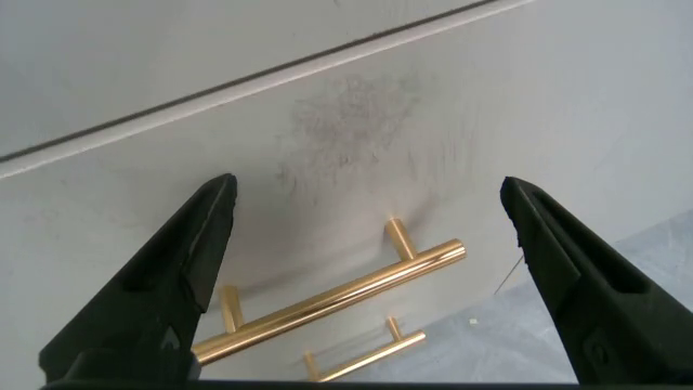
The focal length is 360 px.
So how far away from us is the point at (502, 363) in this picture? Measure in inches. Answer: about 22.2 in
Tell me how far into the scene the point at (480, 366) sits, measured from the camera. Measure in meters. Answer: about 0.567 m
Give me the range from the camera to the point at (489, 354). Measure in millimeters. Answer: about 574 mm
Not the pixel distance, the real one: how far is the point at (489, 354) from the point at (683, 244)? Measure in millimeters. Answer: about 411 mm
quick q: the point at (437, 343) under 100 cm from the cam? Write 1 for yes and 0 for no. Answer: 1
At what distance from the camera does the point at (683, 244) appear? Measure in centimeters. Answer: about 62.8 cm
